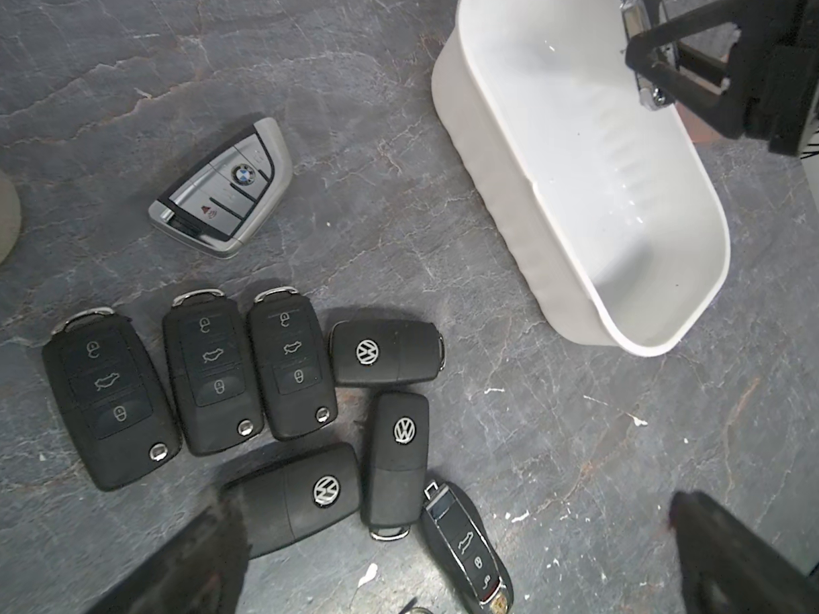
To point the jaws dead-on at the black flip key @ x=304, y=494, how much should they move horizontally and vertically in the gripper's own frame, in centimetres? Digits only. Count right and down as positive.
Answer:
-7.2, 10.0
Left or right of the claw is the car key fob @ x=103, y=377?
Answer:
left
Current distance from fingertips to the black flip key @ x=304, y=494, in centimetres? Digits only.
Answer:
14.6
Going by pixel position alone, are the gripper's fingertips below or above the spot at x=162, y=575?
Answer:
above
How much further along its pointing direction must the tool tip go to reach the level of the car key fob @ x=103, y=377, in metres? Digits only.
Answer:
0.081
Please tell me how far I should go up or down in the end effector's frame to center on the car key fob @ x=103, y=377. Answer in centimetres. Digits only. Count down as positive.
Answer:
3.5
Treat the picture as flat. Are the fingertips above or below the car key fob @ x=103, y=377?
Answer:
below
